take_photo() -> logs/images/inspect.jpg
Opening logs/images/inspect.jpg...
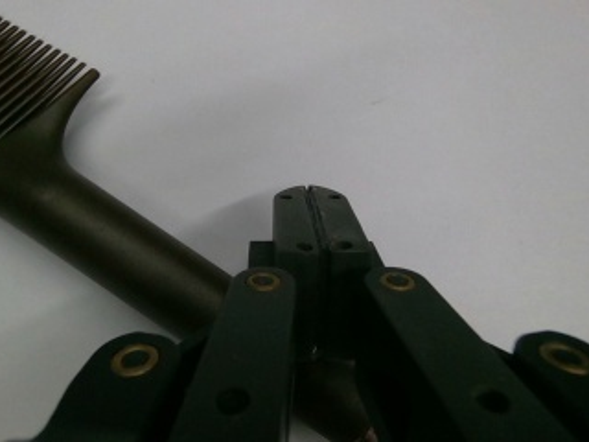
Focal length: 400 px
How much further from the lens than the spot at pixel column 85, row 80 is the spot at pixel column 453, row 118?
around 45 millimetres
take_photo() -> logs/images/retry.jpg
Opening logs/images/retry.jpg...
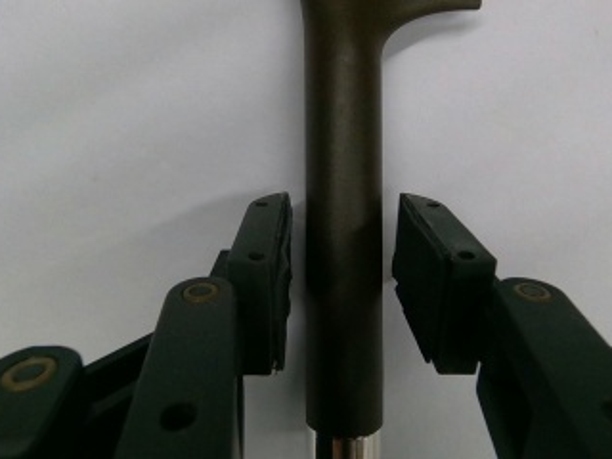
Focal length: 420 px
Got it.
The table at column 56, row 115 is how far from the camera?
around 110 millimetres
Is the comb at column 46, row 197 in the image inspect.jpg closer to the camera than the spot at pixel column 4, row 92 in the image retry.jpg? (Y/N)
Y
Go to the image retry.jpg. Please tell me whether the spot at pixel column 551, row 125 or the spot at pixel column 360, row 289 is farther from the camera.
the spot at pixel column 551, row 125
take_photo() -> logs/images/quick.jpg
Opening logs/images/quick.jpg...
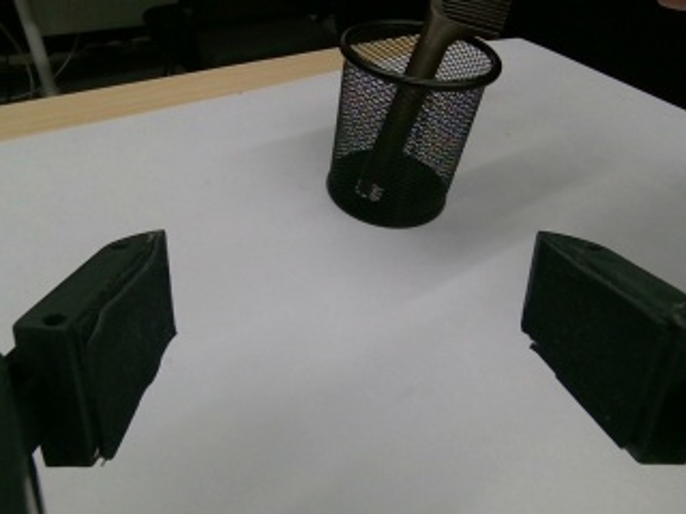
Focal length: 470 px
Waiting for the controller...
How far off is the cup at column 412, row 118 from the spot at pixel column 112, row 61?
around 1980 millimetres
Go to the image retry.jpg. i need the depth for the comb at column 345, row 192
around 90 millimetres
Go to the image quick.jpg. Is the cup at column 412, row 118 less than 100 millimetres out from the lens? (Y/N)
N
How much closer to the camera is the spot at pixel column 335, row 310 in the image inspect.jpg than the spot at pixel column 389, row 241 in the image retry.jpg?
27 millimetres
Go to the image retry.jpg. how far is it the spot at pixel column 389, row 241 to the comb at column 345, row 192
around 23 millimetres
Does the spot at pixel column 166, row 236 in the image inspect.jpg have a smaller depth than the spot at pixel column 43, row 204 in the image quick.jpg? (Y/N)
Y
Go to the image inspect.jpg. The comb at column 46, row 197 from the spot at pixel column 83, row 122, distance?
around 35 millimetres
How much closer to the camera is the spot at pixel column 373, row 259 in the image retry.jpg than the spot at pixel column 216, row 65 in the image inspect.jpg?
36 millimetres
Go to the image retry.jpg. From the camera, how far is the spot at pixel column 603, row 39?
around 113 millimetres
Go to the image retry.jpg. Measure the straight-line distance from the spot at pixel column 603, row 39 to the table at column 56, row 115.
around 151 millimetres
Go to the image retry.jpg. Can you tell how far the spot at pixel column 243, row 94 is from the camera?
around 111 millimetres
